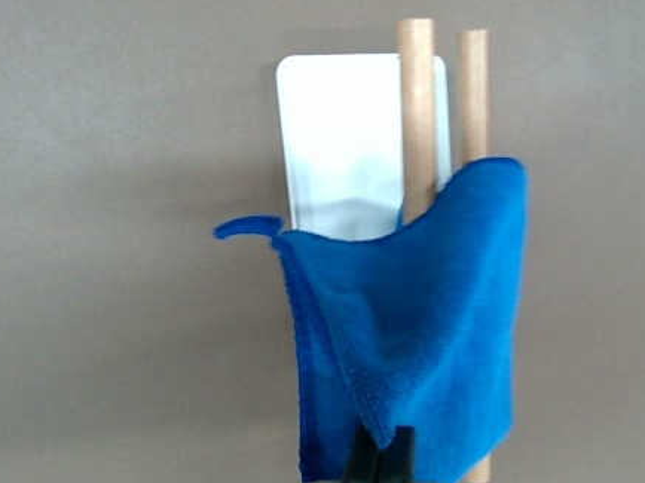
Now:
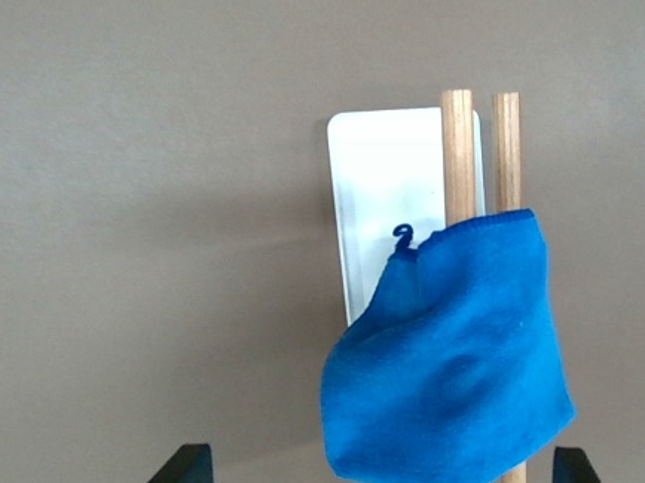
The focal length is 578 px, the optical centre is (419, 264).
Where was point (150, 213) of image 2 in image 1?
[74, 163]
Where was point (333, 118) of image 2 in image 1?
[283, 61]
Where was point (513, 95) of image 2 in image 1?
[481, 33]
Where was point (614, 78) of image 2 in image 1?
[590, 29]
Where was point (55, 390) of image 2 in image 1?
out of view
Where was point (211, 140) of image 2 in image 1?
[144, 82]
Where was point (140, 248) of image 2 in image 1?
[63, 203]
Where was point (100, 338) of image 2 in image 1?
[18, 303]
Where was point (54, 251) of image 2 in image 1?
out of view
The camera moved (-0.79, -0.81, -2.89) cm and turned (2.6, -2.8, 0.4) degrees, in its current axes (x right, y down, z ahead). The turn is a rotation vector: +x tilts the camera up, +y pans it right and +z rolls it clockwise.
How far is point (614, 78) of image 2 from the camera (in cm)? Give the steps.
Match in image 1: (590, 29)
Lens distortion: small
Corrected for the turn = (590, 29) rotated by (-2.6, 2.8, -0.4) degrees = (616, 54)
Disparity in y = 54 − 78 = -24 px
Pixels from centre = 54 − 264 = -210 px
Depth = (focal length × move down − pixels from centre × move ahead) / disparity = (578 × (-0.81) − (-210) × (-2.89)) / (-24) = (-468.18 − 606.9) / (-24) = -1075.08 / (-24) = 44.8 cm
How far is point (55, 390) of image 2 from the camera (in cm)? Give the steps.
Match in image 1: out of view, so can't triangulate
Depth by eye ≈ 34.7 cm
